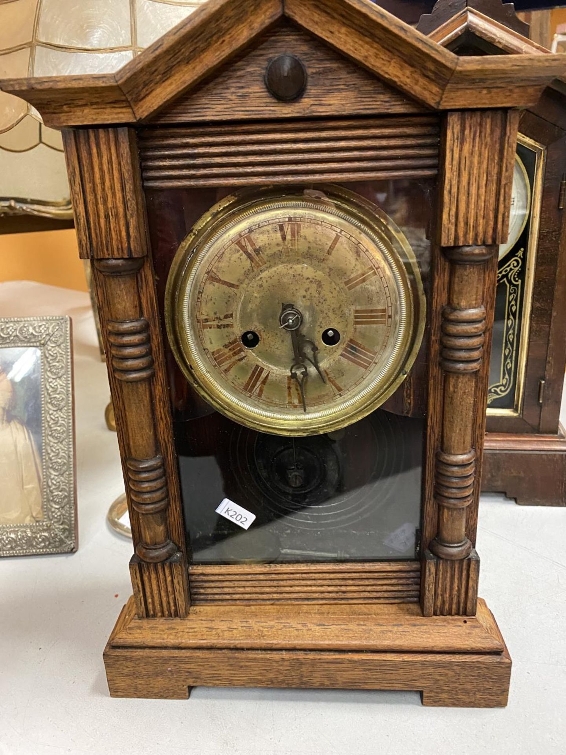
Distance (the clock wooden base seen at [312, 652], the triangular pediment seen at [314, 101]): 345 mm
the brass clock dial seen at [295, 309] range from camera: 587 mm
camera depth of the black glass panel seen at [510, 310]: 823 mm
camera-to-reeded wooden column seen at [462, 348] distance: 576 mm
